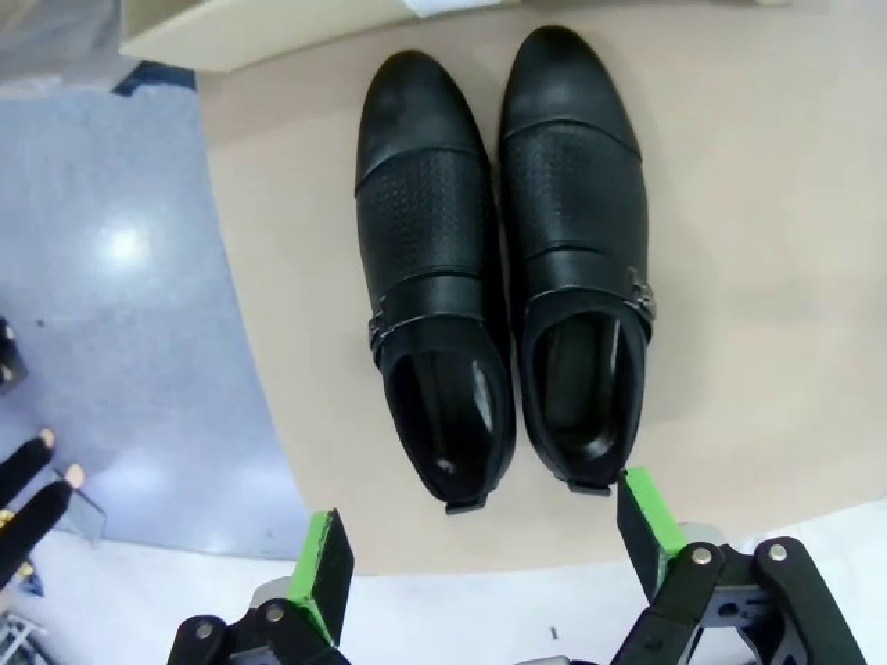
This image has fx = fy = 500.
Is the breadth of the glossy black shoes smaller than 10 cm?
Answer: yep
